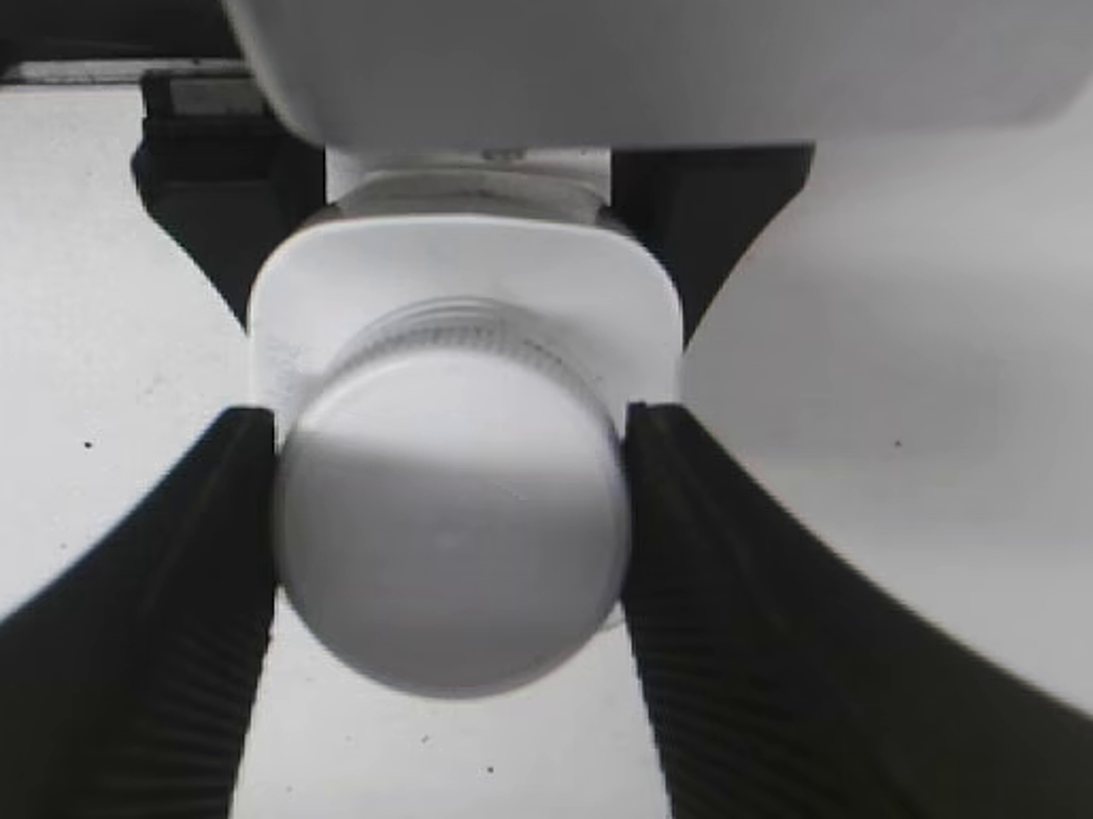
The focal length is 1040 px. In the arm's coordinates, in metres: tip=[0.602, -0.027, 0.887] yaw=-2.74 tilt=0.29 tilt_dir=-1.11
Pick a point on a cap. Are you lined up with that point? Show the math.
Cap: pixel (451, 545)
Going straight down, the gripper lands at: (454, 488)
Offset right in the image ~ -0.001 m
Offset up in the image ~ 0.001 m
Image right, in the arm's axes = (cos(yaw), sin(yaw)) = (cos(-2.74), sin(-2.74)) = (-0.920, -0.391)
Image up, in the arm's axes = (-sin(yaw), cos(yaw)) = (0.391, -0.920)
Move = offset right * image right + offset up * image up = -0.001 * (-0.920, -0.391) + 0.001 * (0.391, -0.920) = (0.001, -0.001) m
Goal = tip + move = (0.602, -0.027) + (0.001, -0.001) = (0.603, -0.028) m
Length of the move = sqrt(0.001**2 + (-0.001)**2) = 0.001 m
Lined up (within 0.02 m)? 0.001 < 0.02, so yes
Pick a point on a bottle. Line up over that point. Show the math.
Bottle: pixel (460, 277)
Going straight down, the gripper lands at: (454, 488)
Offset right in the image ~ 0.000 m
Offset up in the image ~ 0.024 m
Image right, in the arm's axes = (cos(yaw), sin(yaw)) = (cos(-2.74), sin(-2.74)) = (-0.920, -0.391)
Image up, in the arm's axes = (-sin(yaw), cos(yaw)) = (0.391, -0.920)
Move = offset right * image right + offset up * image up = 0.000 * (-0.920, -0.391) + 0.024 * (0.391, -0.920) = (0.009, -0.022) m
Goal = tip + move = (0.602, -0.027) + (0.009, -0.022) = (0.611, -0.049) m
Length of the move = sqrt(0.009**2 + (-0.022)**2) = 0.024 m
Already lined up (within 0.02 m)? 0.024 >= 0.02, so no
